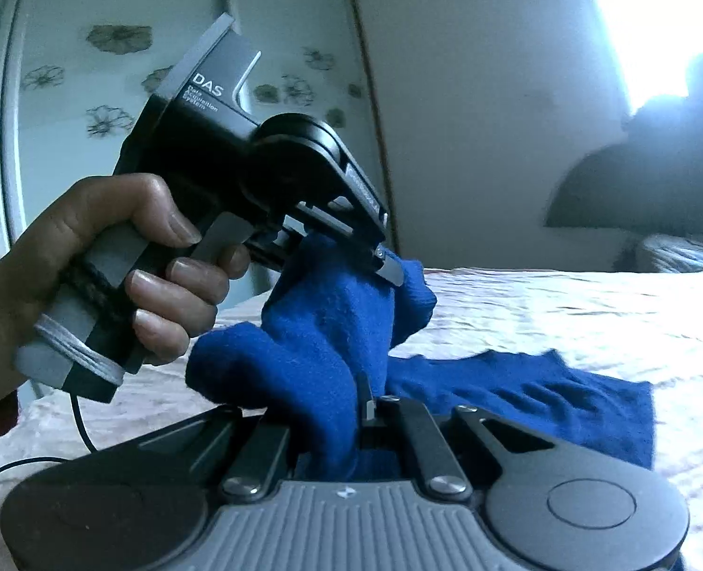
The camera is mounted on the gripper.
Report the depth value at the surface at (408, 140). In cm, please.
155.7 cm
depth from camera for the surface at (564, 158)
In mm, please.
1171 mm
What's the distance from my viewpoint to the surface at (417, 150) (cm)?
154.9 cm
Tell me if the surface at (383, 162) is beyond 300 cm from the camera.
no
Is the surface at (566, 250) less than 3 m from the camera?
yes
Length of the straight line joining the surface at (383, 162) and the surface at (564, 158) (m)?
0.857 m
